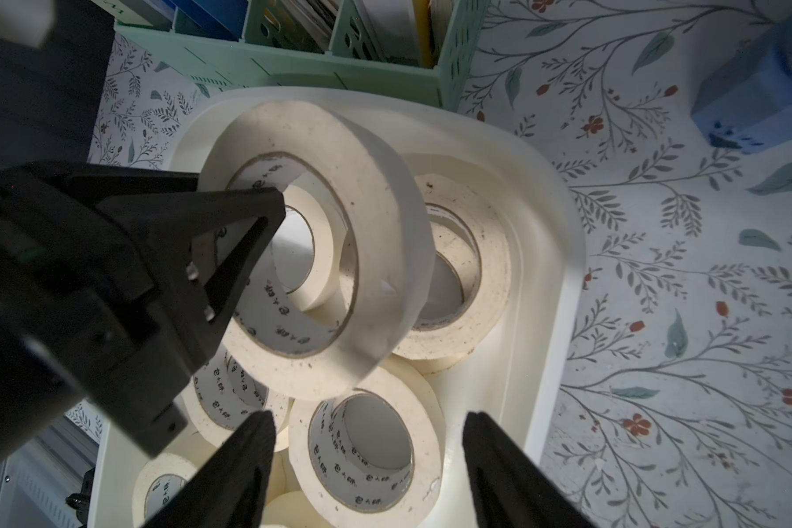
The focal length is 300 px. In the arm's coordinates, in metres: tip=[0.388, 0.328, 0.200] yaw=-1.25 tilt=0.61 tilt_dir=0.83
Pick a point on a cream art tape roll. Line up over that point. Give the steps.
Cream art tape roll: at (362, 492)
Spot straight below the gripper: (432, 345)
Error right in the image ≈ -0.050 m
Error up in the image ≈ -0.103 m
Image right, in the arm's axes = (cos(yaw), sin(yaw)) = (cos(-1.25), sin(-1.25)) = (0.315, -0.949)
Image up, in the arm's axes = (-sin(yaw), cos(yaw)) = (0.949, 0.315)
Move = error right × image right + error up × image up = -0.050 × (0.315, -0.949) + (-0.103) × (0.949, 0.315) = (-0.113, 0.015) m
New position = tip + move = (0.388, 0.328) + (-0.113, 0.015) = (0.275, 0.343) m
Distance to move = √((-0.113)² + 0.015²) = 0.114 m
Lined up before the move (within 0.02 m)? 0.114 ≥ 0.02, so no
